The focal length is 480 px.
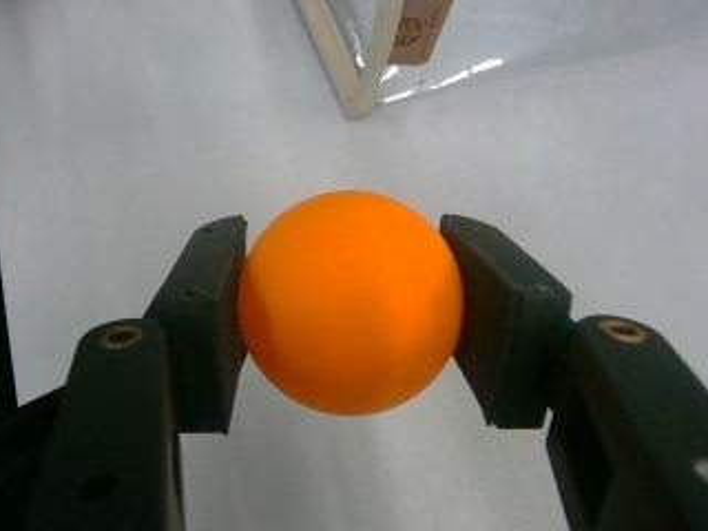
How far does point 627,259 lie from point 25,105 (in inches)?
10.58

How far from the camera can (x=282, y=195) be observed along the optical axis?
20.1cm

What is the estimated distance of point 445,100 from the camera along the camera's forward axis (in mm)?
213

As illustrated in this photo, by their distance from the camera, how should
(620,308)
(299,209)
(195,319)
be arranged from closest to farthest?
(195,319)
(299,209)
(620,308)

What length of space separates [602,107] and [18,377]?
0.879ft

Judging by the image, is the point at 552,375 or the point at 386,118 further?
the point at 386,118

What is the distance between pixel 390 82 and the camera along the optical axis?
0.214m

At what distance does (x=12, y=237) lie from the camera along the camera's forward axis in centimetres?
19.5

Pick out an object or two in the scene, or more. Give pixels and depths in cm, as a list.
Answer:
- orange ball (350, 302): 8.4 cm

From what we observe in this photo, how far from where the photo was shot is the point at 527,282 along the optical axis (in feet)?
0.266

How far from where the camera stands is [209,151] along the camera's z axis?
8.06 inches

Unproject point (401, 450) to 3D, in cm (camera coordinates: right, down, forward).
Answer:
(1.7, 6.9, 18.1)

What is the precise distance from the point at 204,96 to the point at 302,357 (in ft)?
0.544

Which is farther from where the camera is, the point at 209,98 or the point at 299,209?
the point at 209,98

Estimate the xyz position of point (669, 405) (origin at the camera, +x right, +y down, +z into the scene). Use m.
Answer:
(0.038, 0.017, 0.061)

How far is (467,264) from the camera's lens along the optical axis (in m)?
0.096

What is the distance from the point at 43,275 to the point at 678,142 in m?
0.271

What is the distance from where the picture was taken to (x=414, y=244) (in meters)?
0.091
